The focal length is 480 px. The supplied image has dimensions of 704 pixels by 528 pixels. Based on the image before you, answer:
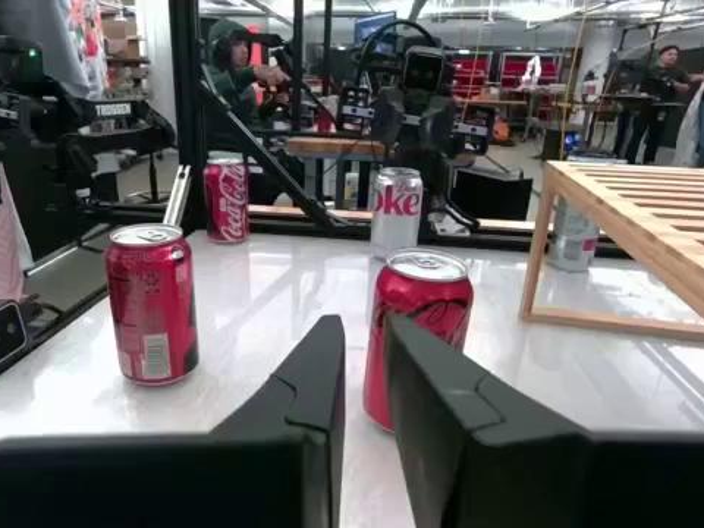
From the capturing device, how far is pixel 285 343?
46.2 centimetres

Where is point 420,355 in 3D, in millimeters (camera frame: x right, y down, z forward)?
(12, 16, 85)

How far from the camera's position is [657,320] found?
0.54 meters

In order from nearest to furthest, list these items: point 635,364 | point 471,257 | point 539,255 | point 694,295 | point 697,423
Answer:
point 694,295 < point 697,423 < point 635,364 < point 539,255 < point 471,257

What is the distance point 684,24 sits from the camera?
340.2 cm

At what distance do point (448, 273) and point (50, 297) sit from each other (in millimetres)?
462

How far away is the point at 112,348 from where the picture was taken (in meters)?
0.43

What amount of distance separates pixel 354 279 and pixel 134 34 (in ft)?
11.38

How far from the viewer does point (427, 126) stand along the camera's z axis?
54.1cm

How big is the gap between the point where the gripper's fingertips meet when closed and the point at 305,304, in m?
0.44

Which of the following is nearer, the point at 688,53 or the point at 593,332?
the point at 593,332

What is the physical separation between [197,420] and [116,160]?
1.933ft

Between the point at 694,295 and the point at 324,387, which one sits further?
the point at 694,295

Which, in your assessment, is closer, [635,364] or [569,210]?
[635,364]

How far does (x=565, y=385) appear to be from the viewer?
0.43 metres

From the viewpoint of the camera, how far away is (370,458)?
32.9 centimetres

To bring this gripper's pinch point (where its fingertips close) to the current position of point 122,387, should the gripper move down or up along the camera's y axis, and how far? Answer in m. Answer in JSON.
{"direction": "down", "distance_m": 0.084}

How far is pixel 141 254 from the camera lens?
33.7 cm

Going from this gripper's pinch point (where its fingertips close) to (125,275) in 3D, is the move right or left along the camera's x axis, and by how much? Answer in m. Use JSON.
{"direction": "left", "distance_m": 0.167}

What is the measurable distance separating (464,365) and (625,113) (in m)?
4.14

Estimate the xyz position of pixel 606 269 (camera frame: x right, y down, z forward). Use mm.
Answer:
(359, 7, 711)

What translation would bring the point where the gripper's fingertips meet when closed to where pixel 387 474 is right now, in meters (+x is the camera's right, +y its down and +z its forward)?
(0.022, 0.119, 0.206)

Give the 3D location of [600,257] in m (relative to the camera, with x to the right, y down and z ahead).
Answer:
(0.374, -0.010, 0.759)

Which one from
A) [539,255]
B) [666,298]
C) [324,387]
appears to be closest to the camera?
[324,387]

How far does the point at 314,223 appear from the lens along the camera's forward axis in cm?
79.0

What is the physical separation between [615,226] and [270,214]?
0.60 metres

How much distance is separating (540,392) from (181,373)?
299 millimetres
